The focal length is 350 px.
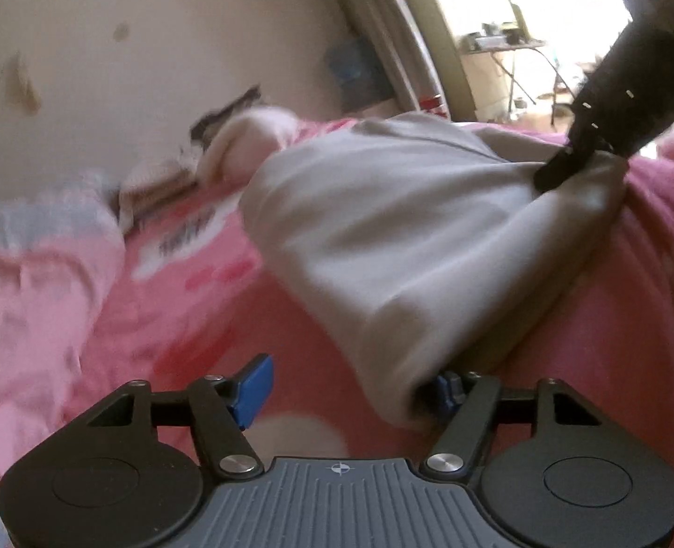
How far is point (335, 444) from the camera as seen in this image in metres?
0.157

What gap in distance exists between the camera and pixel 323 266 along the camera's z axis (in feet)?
0.618

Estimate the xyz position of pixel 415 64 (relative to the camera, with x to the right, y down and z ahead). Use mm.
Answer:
(388, -1055, 1517)

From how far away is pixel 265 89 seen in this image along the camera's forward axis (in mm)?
1670

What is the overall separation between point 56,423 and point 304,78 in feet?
6.268

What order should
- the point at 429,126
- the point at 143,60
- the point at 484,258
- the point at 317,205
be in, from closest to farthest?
the point at 484,258, the point at 317,205, the point at 429,126, the point at 143,60

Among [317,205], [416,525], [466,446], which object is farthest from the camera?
[317,205]

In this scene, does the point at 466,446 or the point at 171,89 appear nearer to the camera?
the point at 466,446

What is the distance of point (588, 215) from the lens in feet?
0.526

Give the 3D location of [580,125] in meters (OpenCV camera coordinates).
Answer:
(0.144, -0.090, 0.158)

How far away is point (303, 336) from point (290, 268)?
52 mm

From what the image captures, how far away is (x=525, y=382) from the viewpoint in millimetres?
135

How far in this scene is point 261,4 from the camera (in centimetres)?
145.8

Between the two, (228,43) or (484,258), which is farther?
(228,43)

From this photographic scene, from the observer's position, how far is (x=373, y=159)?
0.241 metres

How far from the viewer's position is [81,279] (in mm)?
478

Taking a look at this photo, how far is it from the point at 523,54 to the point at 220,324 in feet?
7.521

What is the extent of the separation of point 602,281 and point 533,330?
0.054 meters

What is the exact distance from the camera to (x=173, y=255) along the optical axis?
0.518 meters

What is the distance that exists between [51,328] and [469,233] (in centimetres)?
51.3

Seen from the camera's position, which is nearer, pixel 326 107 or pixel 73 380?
pixel 73 380

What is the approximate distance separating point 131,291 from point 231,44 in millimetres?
1629

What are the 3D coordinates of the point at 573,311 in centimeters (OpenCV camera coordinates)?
(12.1, 1.8, 14.9)
